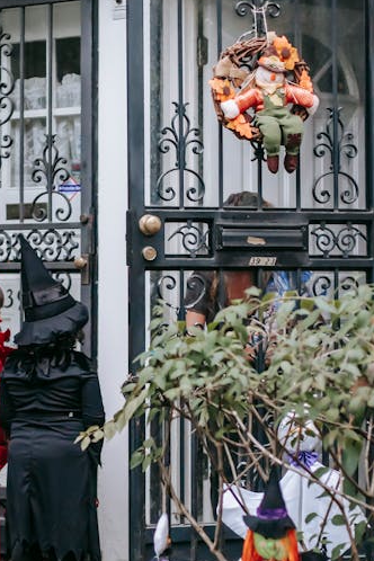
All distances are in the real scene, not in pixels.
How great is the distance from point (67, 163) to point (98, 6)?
731 mm

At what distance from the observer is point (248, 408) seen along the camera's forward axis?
440cm

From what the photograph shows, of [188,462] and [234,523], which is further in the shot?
[188,462]

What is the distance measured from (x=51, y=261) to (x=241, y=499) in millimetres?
2677

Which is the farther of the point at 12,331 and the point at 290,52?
the point at 12,331

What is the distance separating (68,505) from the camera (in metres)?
5.96

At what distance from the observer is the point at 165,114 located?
6169mm

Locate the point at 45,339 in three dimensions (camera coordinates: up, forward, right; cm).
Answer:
(-23, 591, -56)

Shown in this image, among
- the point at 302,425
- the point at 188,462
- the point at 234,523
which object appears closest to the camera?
the point at 302,425

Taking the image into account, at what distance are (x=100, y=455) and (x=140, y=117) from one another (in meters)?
1.64

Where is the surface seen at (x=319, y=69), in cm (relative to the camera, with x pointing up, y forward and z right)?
(86, 621, 54)

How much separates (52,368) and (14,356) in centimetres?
19

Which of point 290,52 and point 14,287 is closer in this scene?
point 290,52

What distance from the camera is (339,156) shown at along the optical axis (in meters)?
6.08

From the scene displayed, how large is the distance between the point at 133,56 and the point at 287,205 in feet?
3.14

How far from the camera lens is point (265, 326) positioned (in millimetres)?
4824

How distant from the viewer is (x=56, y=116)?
6.98 m

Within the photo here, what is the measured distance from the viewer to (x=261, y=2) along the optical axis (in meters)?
5.99

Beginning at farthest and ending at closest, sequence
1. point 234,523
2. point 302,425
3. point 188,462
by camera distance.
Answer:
point 188,462 > point 234,523 > point 302,425

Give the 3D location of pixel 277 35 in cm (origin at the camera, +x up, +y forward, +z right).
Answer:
(96, 593, 35)

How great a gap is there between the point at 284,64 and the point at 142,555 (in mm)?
1927

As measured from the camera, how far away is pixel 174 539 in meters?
5.96

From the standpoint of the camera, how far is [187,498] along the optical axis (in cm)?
632
